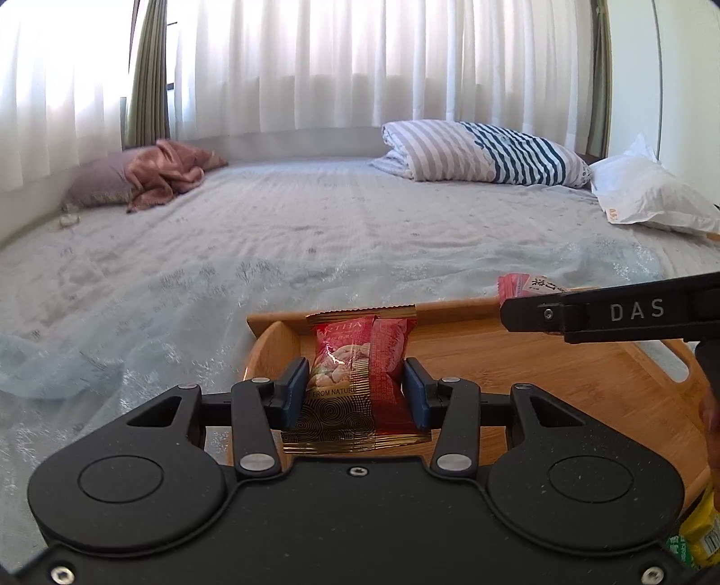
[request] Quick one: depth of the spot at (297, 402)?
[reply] roughly 11.5 cm
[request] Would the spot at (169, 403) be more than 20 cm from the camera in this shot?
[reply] nope
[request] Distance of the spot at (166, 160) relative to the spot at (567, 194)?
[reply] roughly 141.1 cm
